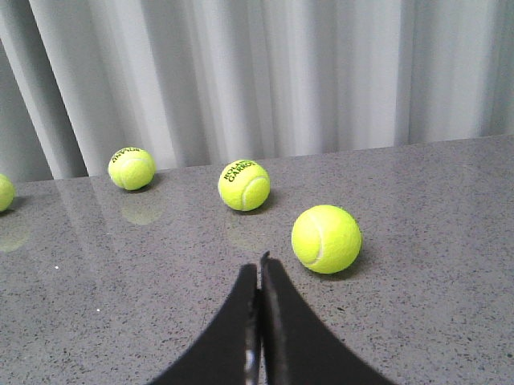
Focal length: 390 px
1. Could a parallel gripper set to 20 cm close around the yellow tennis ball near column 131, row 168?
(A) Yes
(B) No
A
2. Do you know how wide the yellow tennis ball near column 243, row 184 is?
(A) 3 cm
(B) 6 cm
B
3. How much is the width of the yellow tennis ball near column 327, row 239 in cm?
7 cm
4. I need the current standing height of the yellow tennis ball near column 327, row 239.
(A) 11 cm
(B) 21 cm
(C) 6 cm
C
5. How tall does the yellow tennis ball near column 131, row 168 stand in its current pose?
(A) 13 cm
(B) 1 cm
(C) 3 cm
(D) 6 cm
D
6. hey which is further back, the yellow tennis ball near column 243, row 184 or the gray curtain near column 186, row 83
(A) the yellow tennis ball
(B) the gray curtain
B
